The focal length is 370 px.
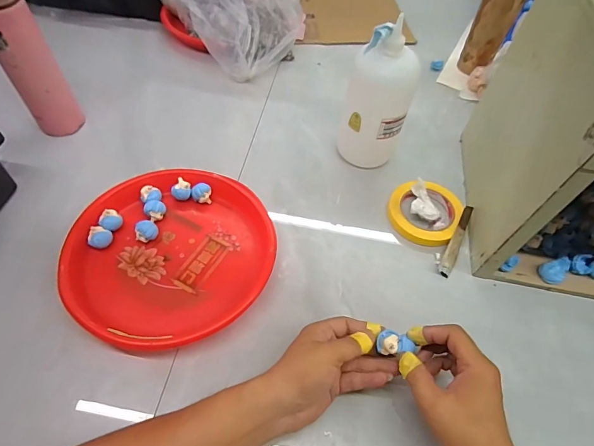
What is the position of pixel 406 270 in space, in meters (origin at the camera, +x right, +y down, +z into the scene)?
(0.148, 0.064, 0.502)

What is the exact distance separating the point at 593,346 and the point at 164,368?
518 mm

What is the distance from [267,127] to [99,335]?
16.28 inches

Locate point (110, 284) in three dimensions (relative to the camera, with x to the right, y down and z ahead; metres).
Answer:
(-0.230, 0.076, 0.457)

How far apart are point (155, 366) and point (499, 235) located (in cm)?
43.2

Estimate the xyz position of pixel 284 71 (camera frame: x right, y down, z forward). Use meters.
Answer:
(-0.024, -0.297, 0.745)

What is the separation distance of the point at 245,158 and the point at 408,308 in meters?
0.341

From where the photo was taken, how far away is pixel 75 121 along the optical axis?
600 millimetres

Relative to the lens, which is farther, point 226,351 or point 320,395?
point 226,351

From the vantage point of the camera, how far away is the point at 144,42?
0.750m

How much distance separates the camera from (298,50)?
0.782 meters

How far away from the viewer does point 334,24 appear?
33.36 inches

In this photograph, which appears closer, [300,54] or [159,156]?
[159,156]

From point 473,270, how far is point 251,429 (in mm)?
351

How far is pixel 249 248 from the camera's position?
50.5 cm

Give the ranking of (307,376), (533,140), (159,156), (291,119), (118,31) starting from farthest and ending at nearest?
(118,31)
(291,119)
(159,156)
(533,140)
(307,376)

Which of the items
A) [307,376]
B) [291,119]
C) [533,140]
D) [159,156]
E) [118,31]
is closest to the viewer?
[307,376]

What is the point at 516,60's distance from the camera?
50.5 centimetres

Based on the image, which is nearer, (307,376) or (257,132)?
(307,376)

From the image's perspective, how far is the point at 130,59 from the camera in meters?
0.708

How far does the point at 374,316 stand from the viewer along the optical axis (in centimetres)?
45.9

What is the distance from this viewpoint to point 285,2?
61.4 centimetres

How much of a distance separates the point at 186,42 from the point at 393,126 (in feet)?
1.498
